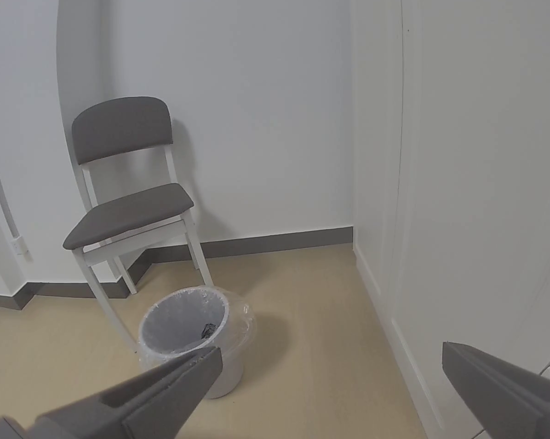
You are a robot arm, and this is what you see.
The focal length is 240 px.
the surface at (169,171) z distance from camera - 98 cm
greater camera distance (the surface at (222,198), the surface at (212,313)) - the surface at (222,198)
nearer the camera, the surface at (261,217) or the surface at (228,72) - the surface at (228,72)
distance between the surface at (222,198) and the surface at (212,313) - 62 cm
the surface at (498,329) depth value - 18 cm
